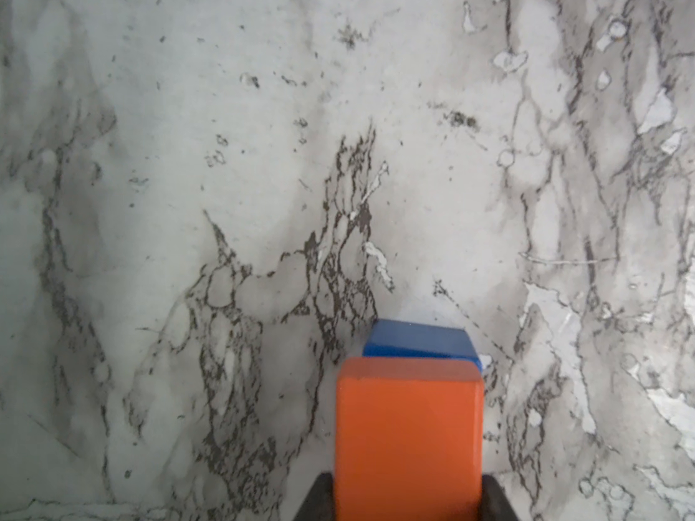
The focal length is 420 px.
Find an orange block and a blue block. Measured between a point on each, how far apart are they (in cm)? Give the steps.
Orange block: pixel (408, 404), depth ~ 8.1 cm
Blue block: pixel (392, 331), depth ~ 11.9 cm
Gap across the image ~ 0.8 cm
Depth gap = 11.9 - 8.1 = 3.8 cm
Distance = sqrt(gap across the image**2 + depth gap**2) = sqrt(0.8**2 + 3.8**2) = 3.9 cm
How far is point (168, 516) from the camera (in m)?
0.140
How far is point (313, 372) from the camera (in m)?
0.135
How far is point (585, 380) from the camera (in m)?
0.132
